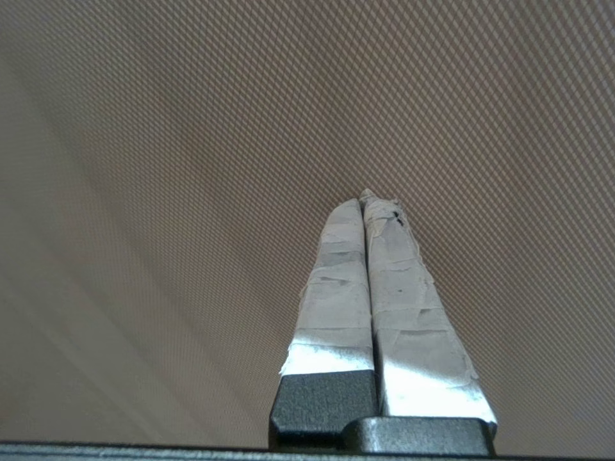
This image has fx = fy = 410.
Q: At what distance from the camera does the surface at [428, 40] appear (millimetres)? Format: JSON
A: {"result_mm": 124}
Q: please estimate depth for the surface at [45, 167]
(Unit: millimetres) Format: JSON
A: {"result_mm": 184}
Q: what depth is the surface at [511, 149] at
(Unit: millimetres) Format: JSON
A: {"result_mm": 137}
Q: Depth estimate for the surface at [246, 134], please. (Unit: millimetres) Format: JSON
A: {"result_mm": 157}
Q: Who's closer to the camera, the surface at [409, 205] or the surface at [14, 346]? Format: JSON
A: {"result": "surface at [409, 205]"}
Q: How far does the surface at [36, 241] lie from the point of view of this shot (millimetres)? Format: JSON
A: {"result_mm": 209}
